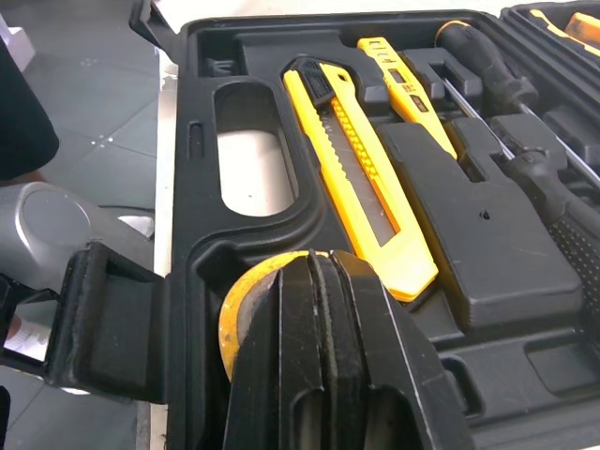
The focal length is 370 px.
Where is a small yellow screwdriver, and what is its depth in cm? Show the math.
Position in the image: (411, 103)
Edges: (392, 107), (423, 90)
Apparent span = √((423 - 392)² + (107 - 90)²) = 35 px
Actual span ≈ 1.8 cm
Distance = focal length · actual span / apparent span = 370 · 1.8 / 35 = 19.0 cm
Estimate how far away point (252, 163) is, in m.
0.154
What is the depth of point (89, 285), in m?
0.079
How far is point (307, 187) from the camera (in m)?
0.125
